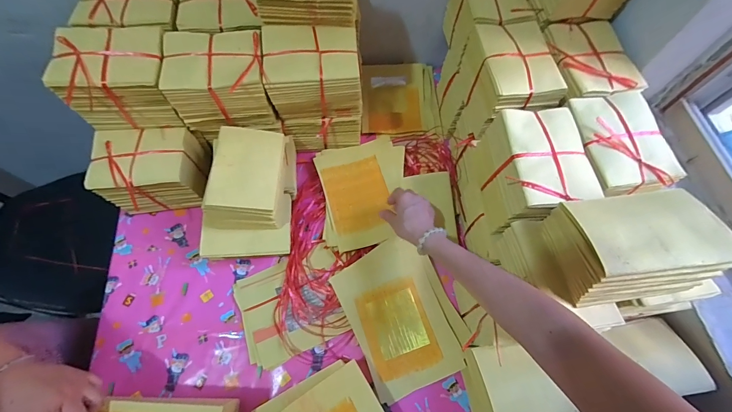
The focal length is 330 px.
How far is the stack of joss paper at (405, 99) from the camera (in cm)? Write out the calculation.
Endpoints: (362, 99), (436, 99)
Real size ≈ 18.5 cm
Size in pixels = 436 - 362 = 74 px
Depth = focal length * real size / size in pixels = 330 * 18.5 / 74 = 82.5 cm
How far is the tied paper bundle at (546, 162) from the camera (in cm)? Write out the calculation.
Endpoints: (477, 179), (583, 144)
Real size ≈ 18.5 cm
Size in pixels = sqrt((583 - 477)^2 + (179 - 144)^2) = 112 px
Depth = focal length * real size / size in pixels = 330 * 18.5 / 112 = 54.5 cm
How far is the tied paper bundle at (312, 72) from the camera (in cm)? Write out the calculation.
Endpoints: (263, 72), (359, 72)
Real size ≈ 17.9 cm
Size in pixels = 359 - 263 = 96 px
Depth = focal length * real size / size in pixels = 330 * 17.9 / 96 = 61.5 cm
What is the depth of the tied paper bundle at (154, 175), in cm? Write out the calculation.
Endpoints: (86, 173), (209, 168)
Real size ≈ 24.7 cm
Size in pixels = sqrt((209 - 86)^2 + (173 - 168)^2) = 123 px
Depth = focal length * real size / size in pixels = 330 * 24.7 / 123 = 66.3 cm
